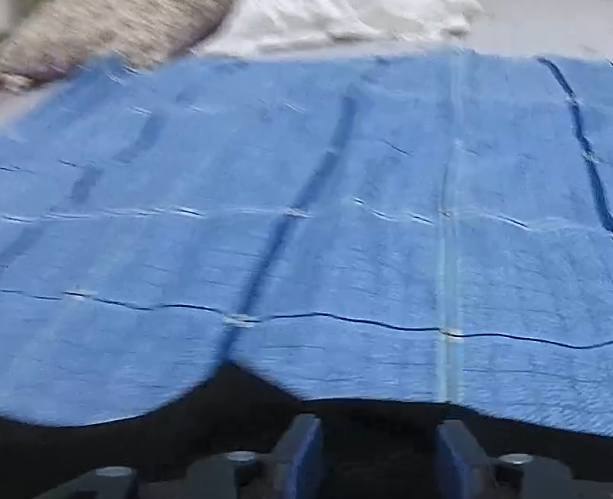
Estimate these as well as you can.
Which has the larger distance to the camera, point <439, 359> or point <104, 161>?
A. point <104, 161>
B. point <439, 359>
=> A.
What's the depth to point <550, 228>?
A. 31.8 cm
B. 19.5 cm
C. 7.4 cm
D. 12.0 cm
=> A.
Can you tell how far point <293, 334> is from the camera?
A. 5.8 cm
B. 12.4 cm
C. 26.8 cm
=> C.
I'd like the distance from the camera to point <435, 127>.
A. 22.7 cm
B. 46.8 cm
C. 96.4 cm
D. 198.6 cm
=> B.
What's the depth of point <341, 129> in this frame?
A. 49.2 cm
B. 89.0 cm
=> A.
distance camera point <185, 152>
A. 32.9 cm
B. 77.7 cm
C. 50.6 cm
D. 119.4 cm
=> C.
